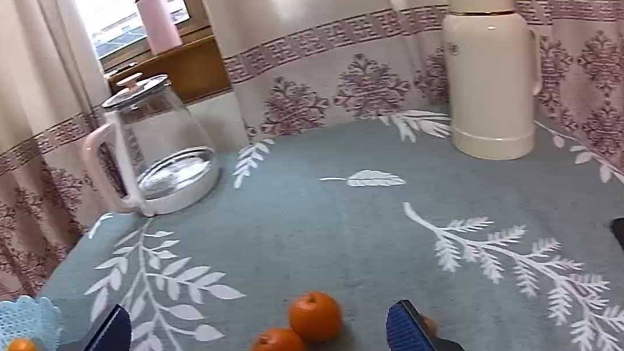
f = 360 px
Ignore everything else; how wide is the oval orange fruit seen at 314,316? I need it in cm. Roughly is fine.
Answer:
Around 4 cm across.
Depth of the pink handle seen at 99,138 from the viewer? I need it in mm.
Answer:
The pink handle seen at 99,138 sits about 456 mm away.
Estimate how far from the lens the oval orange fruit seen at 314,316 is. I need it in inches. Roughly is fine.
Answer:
About 10 in from the camera.
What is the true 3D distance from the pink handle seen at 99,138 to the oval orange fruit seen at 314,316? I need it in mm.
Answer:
Best guess: 378 mm.
